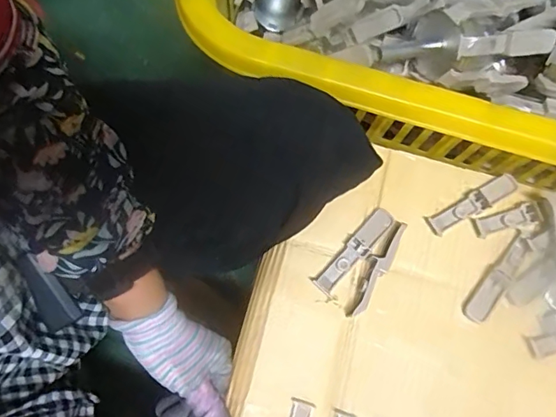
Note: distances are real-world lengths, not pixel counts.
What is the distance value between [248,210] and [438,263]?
313mm

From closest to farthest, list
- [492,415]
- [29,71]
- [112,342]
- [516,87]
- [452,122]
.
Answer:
[29,71] < [452,122] < [492,415] < [516,87] < [112,342]

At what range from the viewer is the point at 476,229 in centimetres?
46.4

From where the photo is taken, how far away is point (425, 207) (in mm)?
465

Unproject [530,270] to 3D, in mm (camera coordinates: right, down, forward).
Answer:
(231, 56, 456)

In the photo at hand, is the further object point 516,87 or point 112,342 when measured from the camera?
point 112,342

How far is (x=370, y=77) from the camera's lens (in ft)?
1.241

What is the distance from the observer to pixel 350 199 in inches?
17.84

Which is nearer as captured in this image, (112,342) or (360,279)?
(360,279)

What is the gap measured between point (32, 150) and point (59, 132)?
0.072 feet

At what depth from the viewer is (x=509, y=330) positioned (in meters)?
0.443

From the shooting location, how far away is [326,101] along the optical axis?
0.662 meters

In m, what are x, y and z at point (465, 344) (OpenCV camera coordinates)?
(0.166, 0.121, 0.437)

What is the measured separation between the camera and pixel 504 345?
44.0 centimetres

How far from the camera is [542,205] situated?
464 millimetres

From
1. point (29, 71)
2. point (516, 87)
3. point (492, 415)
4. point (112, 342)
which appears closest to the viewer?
point (29, 71)

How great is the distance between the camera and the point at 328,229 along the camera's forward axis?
448mm

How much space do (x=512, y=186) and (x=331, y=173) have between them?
25.5 centimetres

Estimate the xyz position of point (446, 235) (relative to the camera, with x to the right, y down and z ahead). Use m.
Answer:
(0.156, 0.025, 0.460)

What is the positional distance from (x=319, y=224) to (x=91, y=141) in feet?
0.704

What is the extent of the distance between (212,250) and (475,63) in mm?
412

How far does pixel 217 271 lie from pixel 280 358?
28.0 centimetres

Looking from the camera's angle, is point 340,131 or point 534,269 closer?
point 534,269
